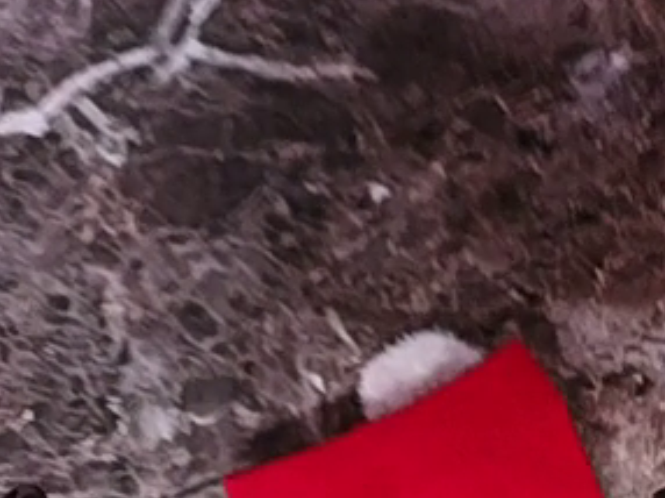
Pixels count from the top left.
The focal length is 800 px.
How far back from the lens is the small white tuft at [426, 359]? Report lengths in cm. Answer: About 17.3 centimetres from the camera.
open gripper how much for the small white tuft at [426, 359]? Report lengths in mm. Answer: Just about 13 millimetres.
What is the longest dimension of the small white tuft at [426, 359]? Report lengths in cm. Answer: Maybe 2.6 centimetres.
